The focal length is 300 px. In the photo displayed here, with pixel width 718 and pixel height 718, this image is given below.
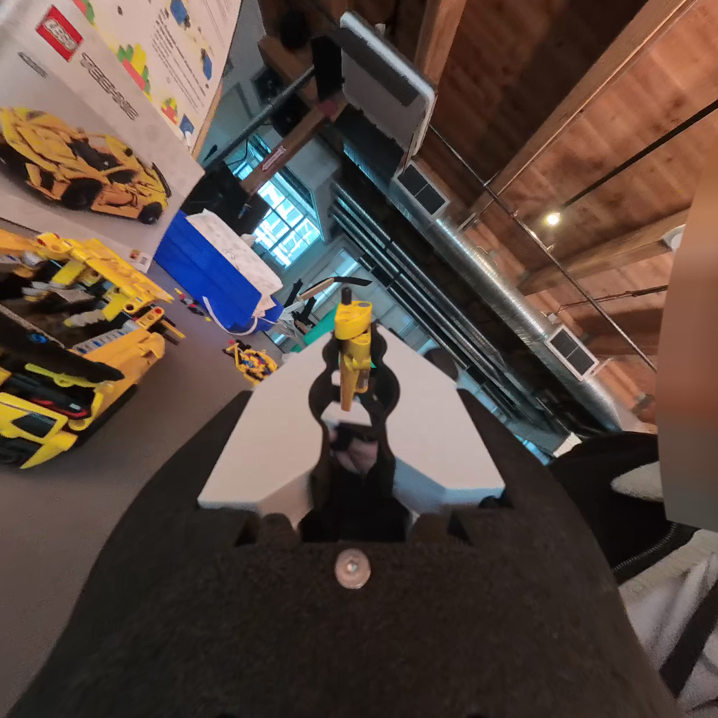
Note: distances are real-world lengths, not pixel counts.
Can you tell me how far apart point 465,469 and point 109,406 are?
18.1cm

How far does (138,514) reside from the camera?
0.06 metres

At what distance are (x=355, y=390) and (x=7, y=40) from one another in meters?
0.38

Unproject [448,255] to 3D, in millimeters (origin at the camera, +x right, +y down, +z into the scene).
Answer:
(1165, -1334, 3901)

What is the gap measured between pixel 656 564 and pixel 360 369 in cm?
35.4

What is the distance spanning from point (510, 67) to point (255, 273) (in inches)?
125.93

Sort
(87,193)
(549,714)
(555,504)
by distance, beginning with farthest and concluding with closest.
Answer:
1. (87,193)
2. (555,504)
3. (549,714)

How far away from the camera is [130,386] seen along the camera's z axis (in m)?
0.18

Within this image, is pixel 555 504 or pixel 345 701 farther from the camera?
pixel 555 504

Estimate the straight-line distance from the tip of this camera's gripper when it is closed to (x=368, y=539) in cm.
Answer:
25.8

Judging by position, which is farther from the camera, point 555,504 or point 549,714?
point 555,504

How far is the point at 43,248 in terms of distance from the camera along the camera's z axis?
18.5cm

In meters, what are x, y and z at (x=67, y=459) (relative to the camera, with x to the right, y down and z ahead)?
(-0.155, 0.054, 0.160)

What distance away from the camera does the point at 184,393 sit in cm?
29.8

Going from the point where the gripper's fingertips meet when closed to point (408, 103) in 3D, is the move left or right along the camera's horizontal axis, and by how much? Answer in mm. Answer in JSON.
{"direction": "right", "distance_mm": 110}

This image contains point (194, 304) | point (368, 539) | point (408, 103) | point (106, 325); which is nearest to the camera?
point (106, 325)

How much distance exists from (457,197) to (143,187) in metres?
4.44

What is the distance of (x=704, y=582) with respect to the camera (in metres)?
0.25

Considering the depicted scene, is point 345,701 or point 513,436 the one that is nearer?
point 345,701

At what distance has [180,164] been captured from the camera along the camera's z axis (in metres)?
0.44

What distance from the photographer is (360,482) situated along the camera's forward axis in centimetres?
30.8

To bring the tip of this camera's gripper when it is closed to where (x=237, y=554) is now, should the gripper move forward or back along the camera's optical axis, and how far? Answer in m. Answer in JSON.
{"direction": "back", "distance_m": 0.101}

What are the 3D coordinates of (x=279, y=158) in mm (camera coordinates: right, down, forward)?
(-1095, -2778, 4171)

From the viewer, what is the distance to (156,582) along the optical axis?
0.05 meters

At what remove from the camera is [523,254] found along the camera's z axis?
399.5 cm

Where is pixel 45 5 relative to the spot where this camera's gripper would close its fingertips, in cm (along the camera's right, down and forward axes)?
(-24.5, -26.2, 8.3)

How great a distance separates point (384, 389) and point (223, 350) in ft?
1.45
